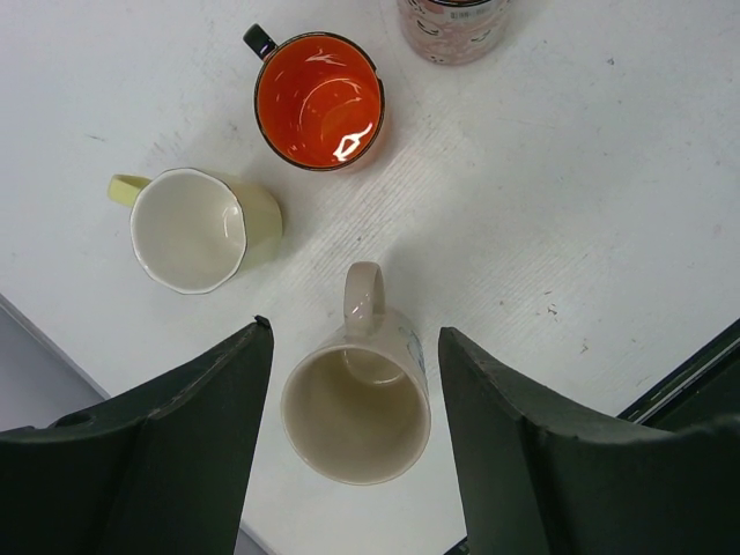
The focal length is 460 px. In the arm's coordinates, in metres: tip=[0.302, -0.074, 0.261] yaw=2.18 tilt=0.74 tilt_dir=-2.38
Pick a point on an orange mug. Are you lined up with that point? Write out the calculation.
Orange mug: at (319, 95)
Going straight down, the gripper lands at: (405, 259)
Error right in the picture ≈ -0.071 m
Error up in the picture ≈ 0.134 m
Picture right, in the arm's axes = (cos(yaw), sin(yaw)) = (cos(2.18), sin(2.18)) = (-0.572, 0.820)
Picture up, in the arm's axes = (-sin(yaw), cos(yaw)) = (-0.820, -0.572)
Move = error right · picture right + error up · picture up = -0.071 · (-0.572, 0.820) + 0.134 · (-0.820, -0.572) = (-0.069, -0.135) m
Target = tip + move = (0.302, -0.074) + (-0.069, -0.135) = (0.233, -0.209) m
Distance to move = √((-0.069)² + (-0.135)²) = 0.152 m
Lined up (within 0.02 m)? 0.152 ≥ 0.02, so no
